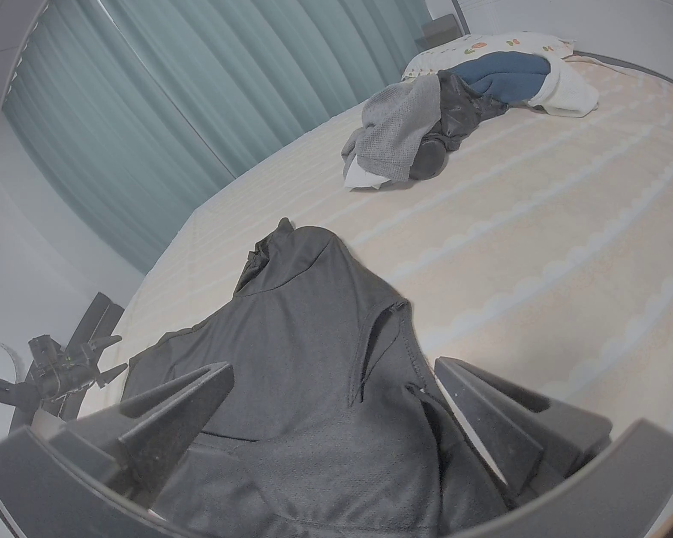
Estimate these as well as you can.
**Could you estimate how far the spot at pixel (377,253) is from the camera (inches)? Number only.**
9.8

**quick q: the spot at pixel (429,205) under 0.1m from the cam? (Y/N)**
N.

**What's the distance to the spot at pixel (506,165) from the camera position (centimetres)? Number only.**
22.8

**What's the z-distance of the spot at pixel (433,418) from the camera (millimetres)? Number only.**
124

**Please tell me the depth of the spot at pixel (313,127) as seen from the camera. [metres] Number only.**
1.256

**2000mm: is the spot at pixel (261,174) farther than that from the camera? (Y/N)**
N.

